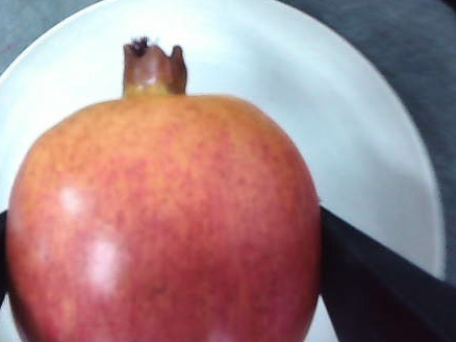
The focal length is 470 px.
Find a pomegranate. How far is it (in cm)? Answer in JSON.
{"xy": [163, 216], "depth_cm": 8.3}
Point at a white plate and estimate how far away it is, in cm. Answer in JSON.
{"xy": [255, 49], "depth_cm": 21.1}
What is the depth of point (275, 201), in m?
0.090
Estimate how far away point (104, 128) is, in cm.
9.5
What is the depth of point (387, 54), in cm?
21.4
